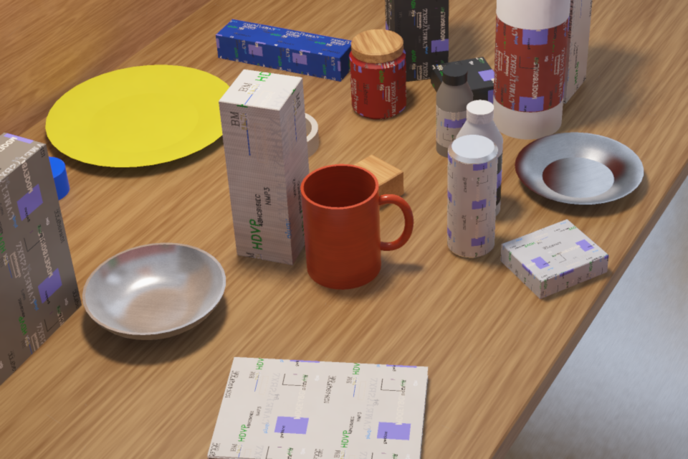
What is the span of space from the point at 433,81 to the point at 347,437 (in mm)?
658

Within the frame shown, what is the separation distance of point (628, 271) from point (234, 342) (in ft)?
4.182

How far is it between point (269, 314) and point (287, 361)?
91 mm

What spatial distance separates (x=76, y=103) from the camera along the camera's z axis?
1.668 m

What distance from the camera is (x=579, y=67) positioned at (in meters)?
1.644

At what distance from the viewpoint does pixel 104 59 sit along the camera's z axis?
1740 mm

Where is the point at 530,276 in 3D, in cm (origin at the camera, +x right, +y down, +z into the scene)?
(19.9, 5.0, 133.2)

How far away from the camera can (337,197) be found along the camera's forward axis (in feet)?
4.528

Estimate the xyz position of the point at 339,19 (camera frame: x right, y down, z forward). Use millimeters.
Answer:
(-7, -312, 1854)

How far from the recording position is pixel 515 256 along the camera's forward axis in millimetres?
1350

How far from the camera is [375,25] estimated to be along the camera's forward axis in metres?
1.833

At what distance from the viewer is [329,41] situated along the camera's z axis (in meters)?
1.722

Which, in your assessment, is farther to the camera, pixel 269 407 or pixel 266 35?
pixel 266 35

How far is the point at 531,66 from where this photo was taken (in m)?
1.512

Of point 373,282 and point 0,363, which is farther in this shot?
point 373,282

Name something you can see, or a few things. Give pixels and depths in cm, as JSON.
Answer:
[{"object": "can", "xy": [471, 196], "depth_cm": 133.4}, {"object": "jar", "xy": [378, 74], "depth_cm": 158.0}]

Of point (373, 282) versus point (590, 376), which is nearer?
point (373, 282)

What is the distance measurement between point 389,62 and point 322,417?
0.557 meters
